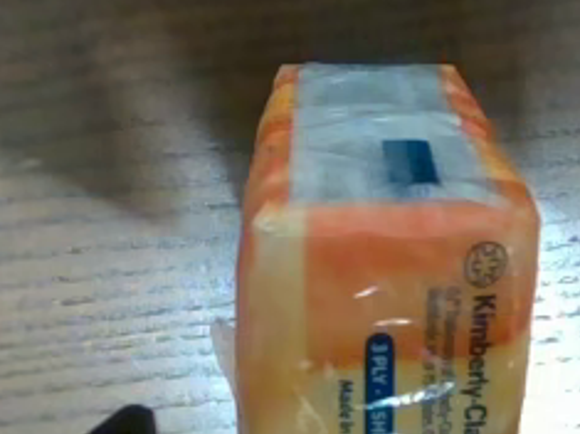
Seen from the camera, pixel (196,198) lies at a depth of 4.8 in.
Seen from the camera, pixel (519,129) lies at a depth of 4.5 in.
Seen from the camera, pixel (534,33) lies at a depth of 4.3 in.
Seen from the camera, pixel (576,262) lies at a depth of 4.8 in.
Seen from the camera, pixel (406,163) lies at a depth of 2.9 in.
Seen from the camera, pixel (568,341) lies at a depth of 5.1 in.
